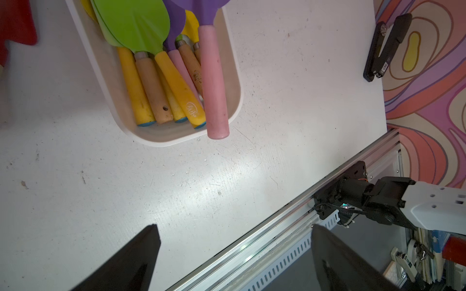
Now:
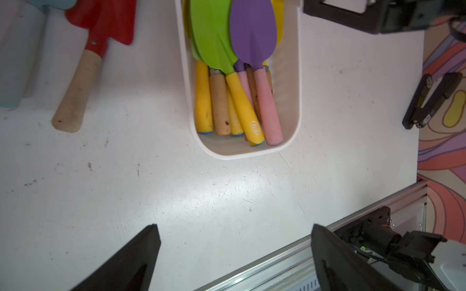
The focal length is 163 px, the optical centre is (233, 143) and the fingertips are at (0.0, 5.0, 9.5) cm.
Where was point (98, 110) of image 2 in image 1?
[17, 123]
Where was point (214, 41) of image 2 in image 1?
[134, 22]
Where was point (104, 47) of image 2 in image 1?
[4, 53]
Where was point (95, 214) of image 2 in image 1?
[44, 232]
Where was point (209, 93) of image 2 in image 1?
[139, 80]
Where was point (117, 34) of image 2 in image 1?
[16, 35]
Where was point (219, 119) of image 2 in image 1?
[155, 106]
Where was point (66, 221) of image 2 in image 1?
[12, 246]
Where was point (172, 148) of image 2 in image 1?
[116, 147]
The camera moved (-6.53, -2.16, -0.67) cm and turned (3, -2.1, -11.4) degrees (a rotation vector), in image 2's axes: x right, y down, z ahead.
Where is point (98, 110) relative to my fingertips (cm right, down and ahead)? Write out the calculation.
Same point in image 1: (17, 123)
Lens distortion: small
Corrected for the turn = (17, 123) rotated by (-3, 2.1, 11.4) degrees = (42, 93)
Disparity in x = 42 - 98 = -56 px
Pixels from centre = 42 - 233 = -191 px
Depth = (focal length × move right - pixels from centre × move ahead) / disparity = (163 × (-6.53) - (-191) × (-0.67)) / (-56) = (-1064.39 - 127.97) / (-56) = -1192.36 / (-56) = 21.3 cm
Right of the camera ≈ -17.7 cm
Down from the camera ≈ -4.0 cm
From the fingertips = (right, down, depth) - fingertips = (-17.7, -4.0, 21.3) - (0.0, 5.0, 9.5) = (-17.7, -9.0, 11.8) cm
Would closing now pinch that exact spot? no
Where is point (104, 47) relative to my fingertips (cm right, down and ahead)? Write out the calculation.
Same point in image 1: (4, 53)
Lens distortion: small
Corrected for the turn = (4, 53) rotated by (-3, 2.1, 11.4) degrees = (47, 28)
Disparity in x = 47 - 104 = -57 px
Pixels from centre = 47 - 233 = -186 px
Depth = (focal length × move right - pixels from centre × move ahead) / disparity = (163 × (-6.53) - (-186) × (-0.67)) / (-57) = (-1064.39 - 124.62) / (-57) = -1189.01 / (-57) = 20.9 cm
Right of the camera ≈ -16.6 cm
Down from the camera ≈ -11.5 cm
From the fingertips = (right, down, depth) - fingertips = (-16.6, -11.5, 20.9) - (0.0, 5.0, 9.5) = (-16.6, -16.5, 11.4) cm
Would closing now pinch that exact spot? no
